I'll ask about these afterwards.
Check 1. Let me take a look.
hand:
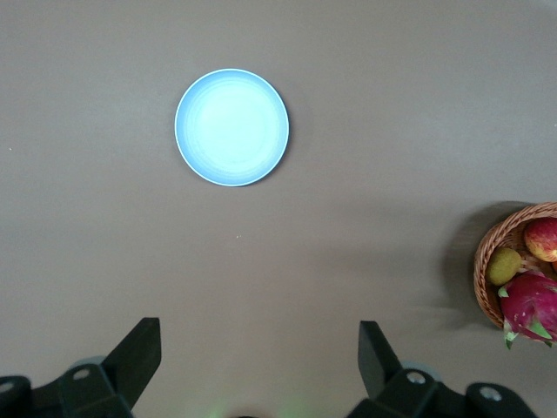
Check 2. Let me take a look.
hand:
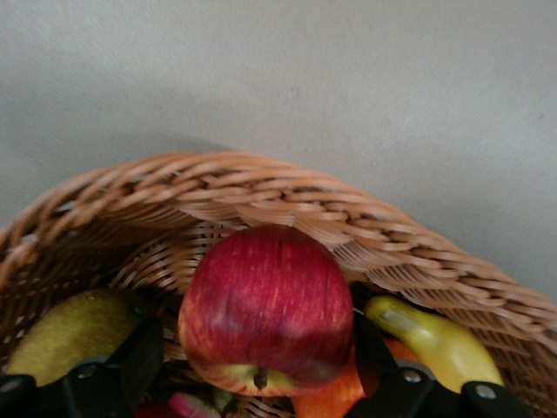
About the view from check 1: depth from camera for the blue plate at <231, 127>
594 mm

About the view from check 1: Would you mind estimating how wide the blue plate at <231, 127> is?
200 mm

